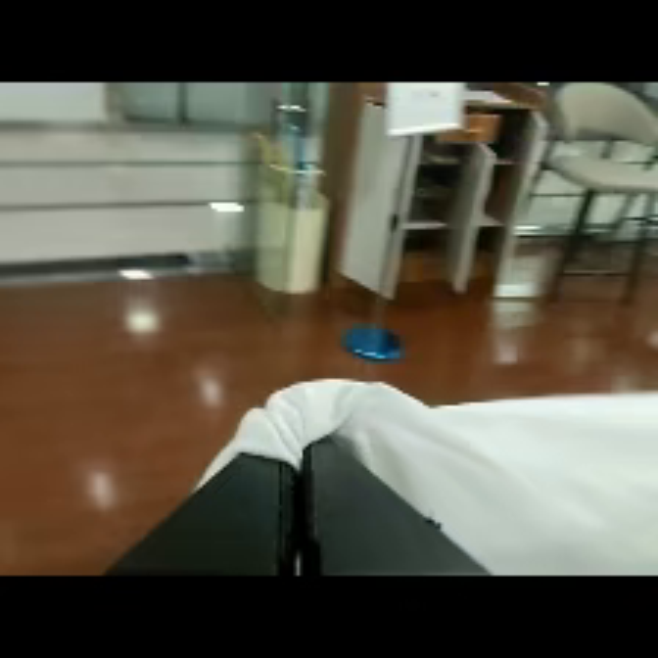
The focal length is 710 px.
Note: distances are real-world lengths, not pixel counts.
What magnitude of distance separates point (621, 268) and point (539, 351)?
929 mm

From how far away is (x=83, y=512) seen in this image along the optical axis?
4.830 ft

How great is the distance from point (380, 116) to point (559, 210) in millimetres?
1293

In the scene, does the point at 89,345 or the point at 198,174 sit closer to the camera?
the point at 89,345

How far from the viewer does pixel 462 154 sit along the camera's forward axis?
250.4 centimetres

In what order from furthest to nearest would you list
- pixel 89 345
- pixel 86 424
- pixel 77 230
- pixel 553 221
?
pixel 553 221
pixel 77 230
pixel 89 345
pixel 86 424

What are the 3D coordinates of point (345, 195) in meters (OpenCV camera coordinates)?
(0.130, -0.491, 2.386)

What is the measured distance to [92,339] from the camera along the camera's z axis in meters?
2.081

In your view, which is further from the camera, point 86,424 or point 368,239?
point 368,239

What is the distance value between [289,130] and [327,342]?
712mm

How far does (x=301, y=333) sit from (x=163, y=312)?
45.2 centimetres

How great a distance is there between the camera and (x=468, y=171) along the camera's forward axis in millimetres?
2493

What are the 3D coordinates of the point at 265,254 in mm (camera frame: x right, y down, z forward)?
(-147, -312, 2548)

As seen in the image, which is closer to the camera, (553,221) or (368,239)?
(368,239)

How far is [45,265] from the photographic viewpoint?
247.2cm

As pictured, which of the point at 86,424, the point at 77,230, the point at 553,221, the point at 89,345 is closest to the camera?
the point at 86,424

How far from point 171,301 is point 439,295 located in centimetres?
96.2

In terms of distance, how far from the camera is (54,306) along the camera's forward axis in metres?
2.210

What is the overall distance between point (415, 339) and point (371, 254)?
0.329m

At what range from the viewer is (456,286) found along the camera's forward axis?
8.715ft

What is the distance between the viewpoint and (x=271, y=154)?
2378 mm

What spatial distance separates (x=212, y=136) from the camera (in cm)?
249.2

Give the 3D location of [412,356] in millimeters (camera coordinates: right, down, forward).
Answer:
(328, 51, 2186)
